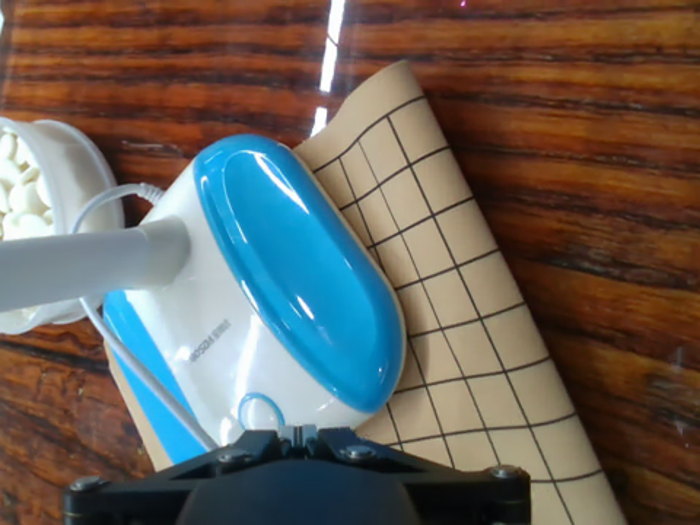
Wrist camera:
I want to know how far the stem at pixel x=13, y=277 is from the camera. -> The stem at pixel x=13, y=277 sits about 25.6 cm away.
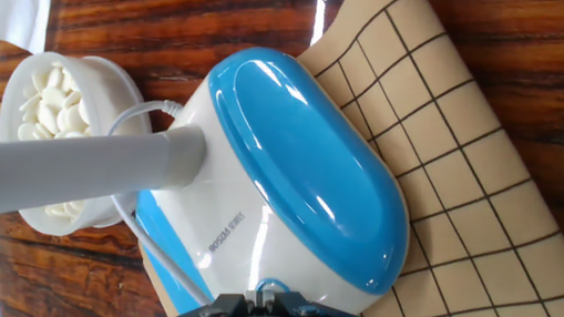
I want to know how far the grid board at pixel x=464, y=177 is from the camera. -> The grid board at pixel x=464, y=177 sits about 21.3 cm away.
